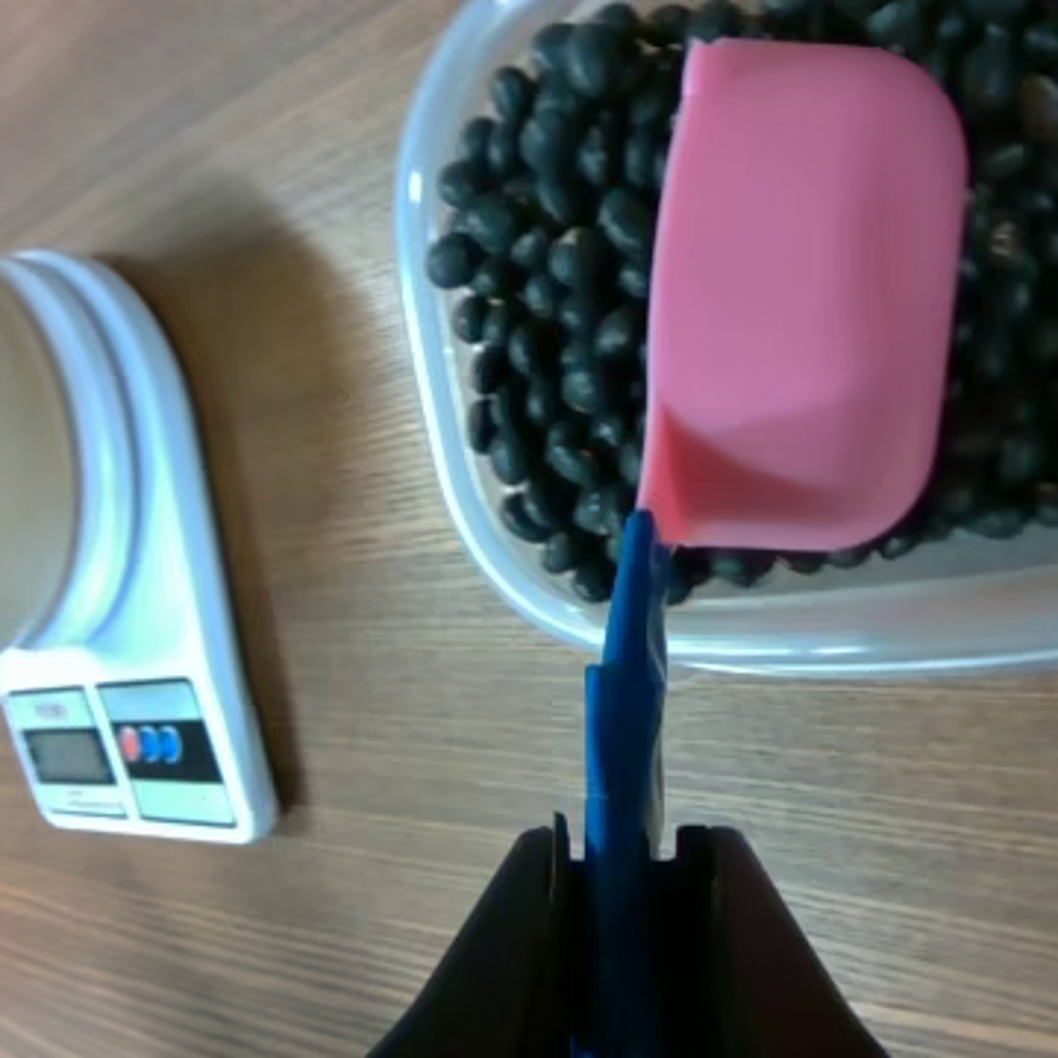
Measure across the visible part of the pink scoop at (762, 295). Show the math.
Actual size: about 4.1 cm
Edges: (654, 287), (950, 309)
Size in pixels = sqrt((950 - 654)^2 + (309 - 287)^2) = 297 px
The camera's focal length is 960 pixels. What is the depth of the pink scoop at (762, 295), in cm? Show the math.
Depth = focal length * actual size / size in pixels = 960 * 4.1 / 297 = 13.3 cm
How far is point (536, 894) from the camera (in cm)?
7.6
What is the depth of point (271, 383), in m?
0.310
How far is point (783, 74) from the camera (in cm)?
12.9
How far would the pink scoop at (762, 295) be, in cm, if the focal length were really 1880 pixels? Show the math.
Depth = focal length * actual size / size in pixels = 1880 * 4.1 / 297 = 26.0 cm
